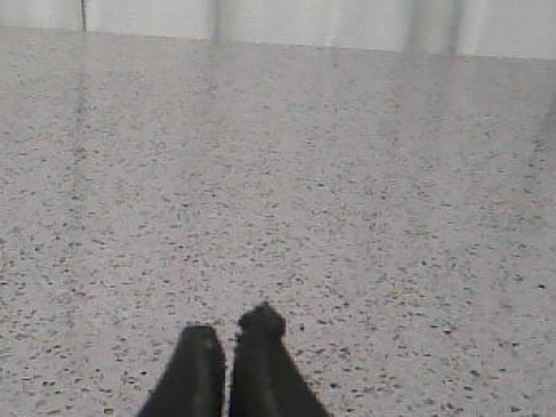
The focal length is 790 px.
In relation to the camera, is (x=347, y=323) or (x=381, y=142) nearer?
(x=347, y=323)

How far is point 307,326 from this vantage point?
0.29 meters

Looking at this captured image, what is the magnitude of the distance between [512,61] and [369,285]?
1.272 feet

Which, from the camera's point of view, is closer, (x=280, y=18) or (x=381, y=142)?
(x=381, y=142)

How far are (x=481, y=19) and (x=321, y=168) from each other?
28.7cm

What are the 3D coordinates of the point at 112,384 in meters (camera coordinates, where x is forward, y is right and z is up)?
(0.249, -0.052, -0.055)

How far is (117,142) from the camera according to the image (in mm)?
421

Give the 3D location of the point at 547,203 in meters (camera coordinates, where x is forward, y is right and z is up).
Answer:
(0.404, 0.134, 0.003)

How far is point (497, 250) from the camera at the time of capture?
13.93 inches

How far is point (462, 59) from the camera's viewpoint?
24.92 inches

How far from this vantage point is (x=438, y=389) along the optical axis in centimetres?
26.4

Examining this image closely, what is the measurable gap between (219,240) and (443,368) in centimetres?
10.9

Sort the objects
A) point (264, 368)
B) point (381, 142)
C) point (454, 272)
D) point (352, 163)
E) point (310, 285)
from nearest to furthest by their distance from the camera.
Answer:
point (264, 368) → point (310, 285) → point (454, 272) → point (352, 163) → point (381, 142)

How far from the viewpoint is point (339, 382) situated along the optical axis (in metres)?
0.26

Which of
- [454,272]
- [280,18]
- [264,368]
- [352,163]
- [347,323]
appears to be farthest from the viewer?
[280,18]

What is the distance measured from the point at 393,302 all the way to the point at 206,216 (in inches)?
3.75

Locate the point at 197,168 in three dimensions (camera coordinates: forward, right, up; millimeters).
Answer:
(402, -41, 20)

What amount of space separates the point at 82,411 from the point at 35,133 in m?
0.22

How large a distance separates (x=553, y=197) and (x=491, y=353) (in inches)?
6.02

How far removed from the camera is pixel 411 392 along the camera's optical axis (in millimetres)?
261

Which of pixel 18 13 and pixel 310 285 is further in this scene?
pixel 18 13

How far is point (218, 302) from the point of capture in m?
0.29

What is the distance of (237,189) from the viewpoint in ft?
1.26
